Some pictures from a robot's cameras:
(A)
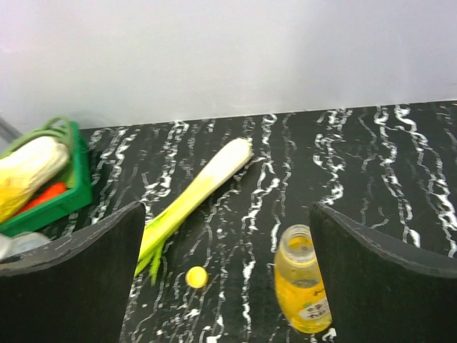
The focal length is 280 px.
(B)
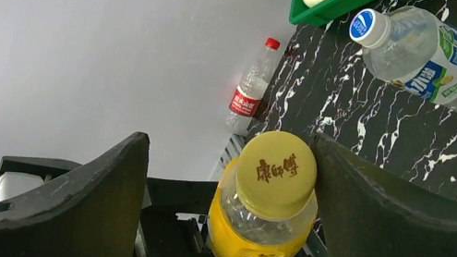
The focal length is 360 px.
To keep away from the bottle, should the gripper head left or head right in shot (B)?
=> left
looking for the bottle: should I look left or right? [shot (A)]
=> right
